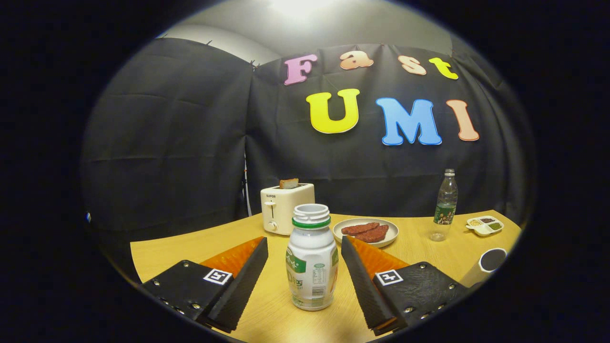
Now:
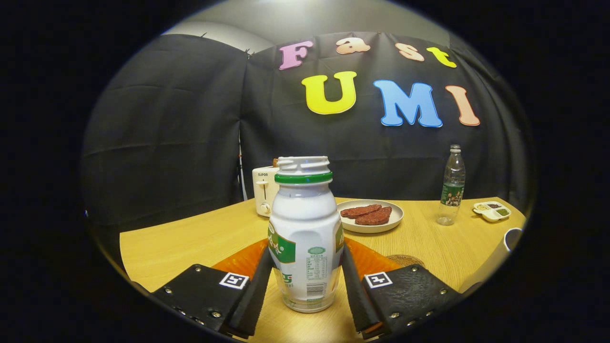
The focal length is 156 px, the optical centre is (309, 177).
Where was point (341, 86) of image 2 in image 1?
[345, 104]
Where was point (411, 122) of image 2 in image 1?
[412, 140]
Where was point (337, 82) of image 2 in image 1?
[340, 100]
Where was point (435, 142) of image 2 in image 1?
[434, 159]
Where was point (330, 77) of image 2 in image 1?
[334, 95]
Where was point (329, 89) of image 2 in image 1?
[332, 108]
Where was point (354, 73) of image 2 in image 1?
[357, 91]
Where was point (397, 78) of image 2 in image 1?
[399, 95]
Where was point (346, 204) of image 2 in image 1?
[347, 222]
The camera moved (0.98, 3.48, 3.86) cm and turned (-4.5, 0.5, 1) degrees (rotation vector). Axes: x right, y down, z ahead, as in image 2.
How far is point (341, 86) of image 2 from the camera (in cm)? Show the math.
Match in image 1: (345, 104)
Lens distortion: too large to triangulate
Depth ≈ 69.9 cm
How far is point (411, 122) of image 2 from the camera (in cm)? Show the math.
Match in image 1: (412, 140)
Lens distortion: too large to triangulate
Depth ≈ 58.5 cm
